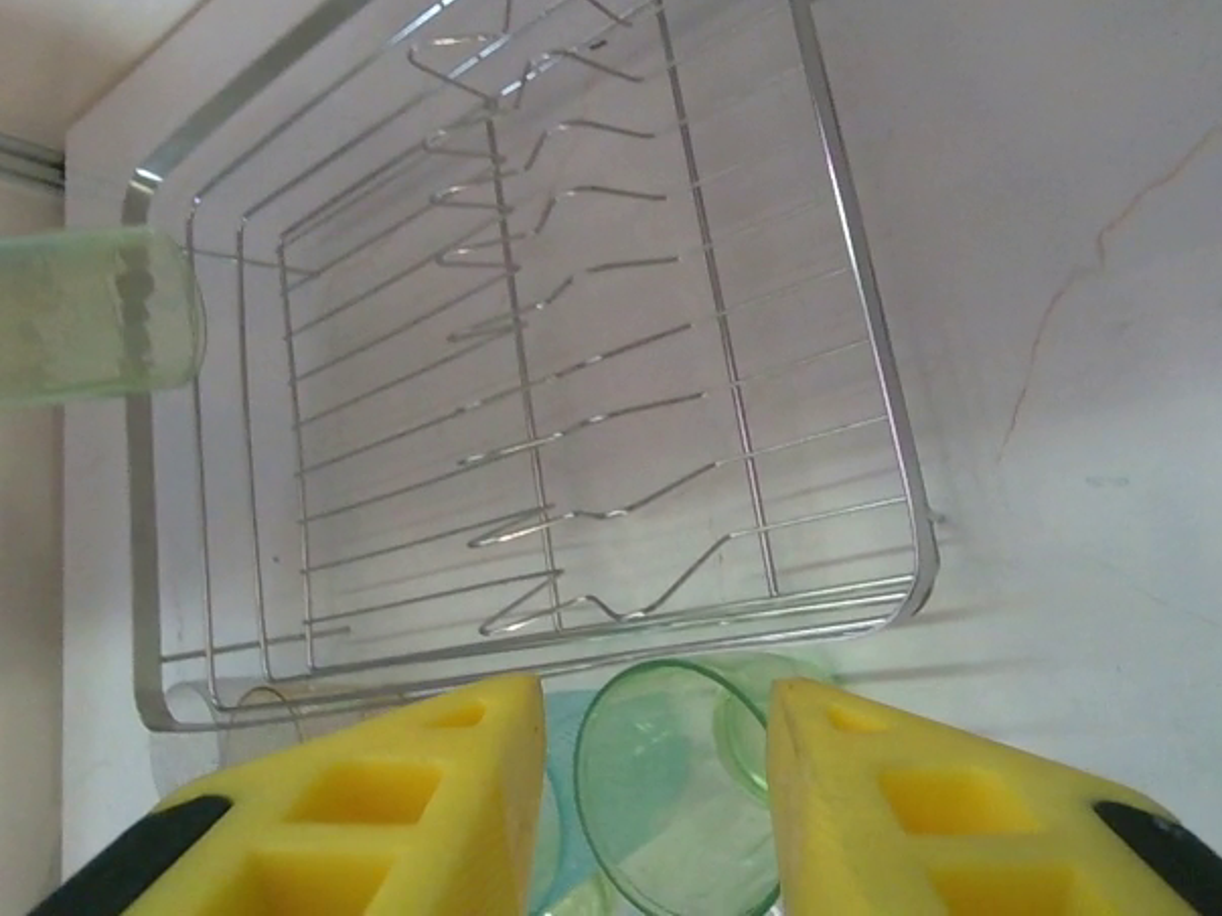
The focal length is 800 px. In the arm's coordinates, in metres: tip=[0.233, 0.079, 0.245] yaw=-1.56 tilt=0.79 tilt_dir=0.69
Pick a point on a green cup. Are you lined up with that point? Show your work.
Green cup: pixel (102, 307)
Going straight down, the gripper lands at: (998, 589)
Error right in the image ≈ -0.364 m
Error up in the image ≈ 0.124 m
Image right, in the arm's axes = (cos(yaw), sin(yaw)) = (cos(-1.56), sin(-1.56)) = (0.011, -1.000)
Image up, in the arm's axes = (-sin(yaw), cos(yaw)) = (1.000, 0.011)
Move = error right * image right + error up * image up = -0.364 * (0.011, -1.000) + 0.124 * (1.000, 0.011) = (0.120, 0.365) m
Target = tip + move = (0.233, 0.079) + (0.120, 0.365) = (0.353, 0.444) m
Distance to move = sqrt(0.120^2 + 0.365^2) = 0.384 m
Lined up (within 0.02 m)? 0.384 >= 0.02, so no
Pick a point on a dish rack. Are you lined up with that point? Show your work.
Dish rack: pixel (548, 404)
Going straight down, the gripper lands at: (998, 589)
Error right in the image ≈ -0.211 m
Error up in the image ≈ 0.085 m
Image right, in the arm's axes = (cos(yaw), sin(yaw)) = (cos(-1.56), sin(-1.56)) = (0.011, -1.000)
Image up, in the arm's axes = (-sin(yaw), cos(yaw)) = (1.000, 0.011)
Move = error right * image right + error up * image up = -0.211 * (0.011, -1.000) + 0.085 * (1.000, 0.011) = (0.083, 0.212) m
Target = tip + move = (0.233, 0.079) + (0.083, 0.212) = (0.316, 0.291) m
Distance to move = sqrt(0.083^2 + 0.212^2) = 0.228 m
Lined up (within 0.02 m)? 0.228 >= 0.02, so no
